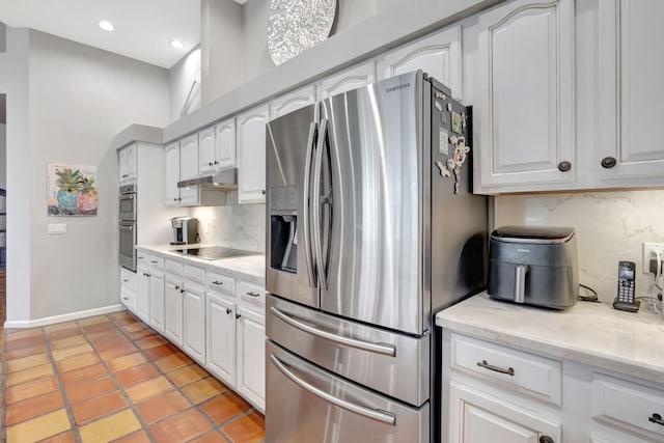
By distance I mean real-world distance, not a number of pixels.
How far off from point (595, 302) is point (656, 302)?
0.18 metres

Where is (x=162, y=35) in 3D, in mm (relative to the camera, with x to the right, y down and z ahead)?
(-1989, -2178, 3789)

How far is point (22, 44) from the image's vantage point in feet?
11.8

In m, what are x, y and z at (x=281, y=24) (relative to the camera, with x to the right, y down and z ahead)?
(-0.44, -1.71, 2.81)

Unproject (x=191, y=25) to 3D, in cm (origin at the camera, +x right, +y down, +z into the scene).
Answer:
(-157, -219, 361)

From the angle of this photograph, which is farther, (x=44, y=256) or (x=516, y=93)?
(x=44, y=256)

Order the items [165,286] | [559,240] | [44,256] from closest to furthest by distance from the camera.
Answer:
[559,240] → [165,286] → [44,256]

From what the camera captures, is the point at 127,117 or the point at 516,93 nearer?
the point at 516,93

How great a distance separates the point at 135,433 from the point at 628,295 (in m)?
2.54

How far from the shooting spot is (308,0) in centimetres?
256

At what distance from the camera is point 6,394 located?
7.47 feet

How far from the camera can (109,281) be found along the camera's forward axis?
4145 millimetres

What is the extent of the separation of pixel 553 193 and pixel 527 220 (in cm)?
16

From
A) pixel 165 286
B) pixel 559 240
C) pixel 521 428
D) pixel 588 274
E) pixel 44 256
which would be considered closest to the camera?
pixel 521 428

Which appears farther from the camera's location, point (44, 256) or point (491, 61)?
point (44, 256)

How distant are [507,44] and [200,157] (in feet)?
9.22

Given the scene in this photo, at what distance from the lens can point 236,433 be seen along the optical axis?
74.4 inches

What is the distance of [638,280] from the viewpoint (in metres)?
1.28

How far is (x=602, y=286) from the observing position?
1.36 m

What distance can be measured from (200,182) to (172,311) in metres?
1.19

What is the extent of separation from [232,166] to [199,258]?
32.9 inches

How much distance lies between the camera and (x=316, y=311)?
1.45m

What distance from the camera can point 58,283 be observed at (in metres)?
3.80
